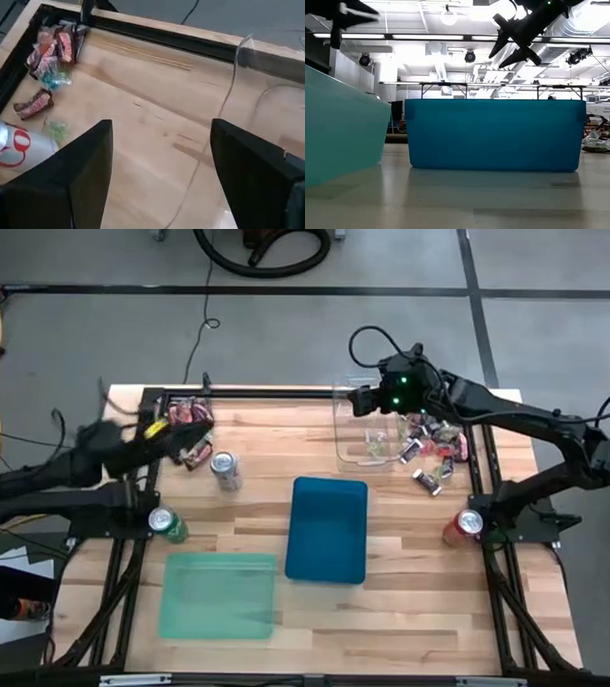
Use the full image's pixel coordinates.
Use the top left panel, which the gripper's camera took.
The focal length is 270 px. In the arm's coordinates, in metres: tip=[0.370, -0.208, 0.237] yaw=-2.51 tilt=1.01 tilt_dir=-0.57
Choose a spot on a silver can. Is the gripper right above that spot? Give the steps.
Silver can: pixel (7, 145)
Where the gripper would land: (260, 201)
Offset right in the picture ≈ -0.297 m
Offset up in the picture ≈ 0.076 m
Picture right, in the arm's axes = (cos(yaw), sin(yaw)) = (cos(-2.51), sin(-2.51)) = (-0.807, -0.590)
Picture up, in the arm's axes = (-sin(yaw), cos(yaw)) = (0.590, -0.807)
Move = offset right * picture right + offset up * picture up = -0.297 * (-0.807, -0.590) + 0.076 * (0.590, -0.807) = (0.285, 0.114) m
Target = tip + move = (0.370, -0.208) + (0.285, 0.114) = (0.655, -0.094) m
Length of the move = sqrt(0.285^2 + 0.114^2) = 0.307 m
Lined up (within 0.02 m)? 0.307 >= 0.02, so no
